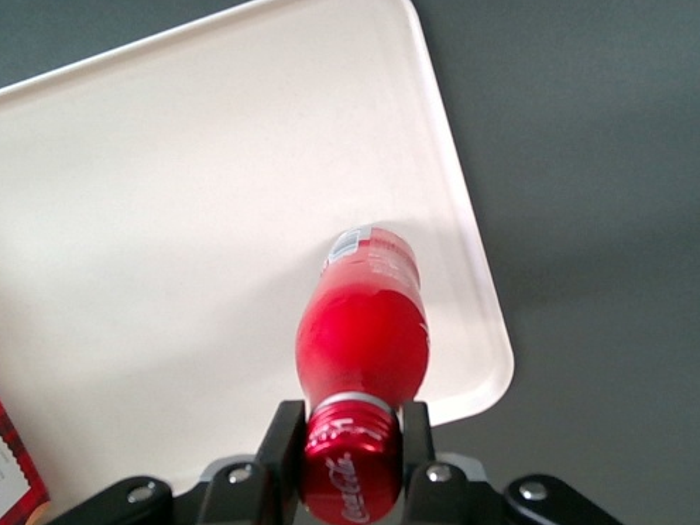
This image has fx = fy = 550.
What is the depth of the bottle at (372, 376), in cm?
17.4
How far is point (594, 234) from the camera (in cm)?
31.7
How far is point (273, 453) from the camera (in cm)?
12.2
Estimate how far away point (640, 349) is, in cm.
33.3
